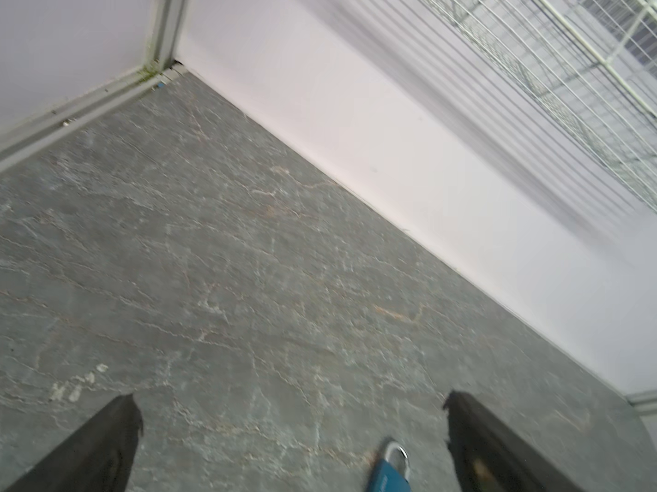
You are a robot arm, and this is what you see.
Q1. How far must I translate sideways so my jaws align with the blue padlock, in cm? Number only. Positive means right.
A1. 10

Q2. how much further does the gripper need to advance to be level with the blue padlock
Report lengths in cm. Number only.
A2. 10

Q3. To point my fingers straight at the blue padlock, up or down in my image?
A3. down

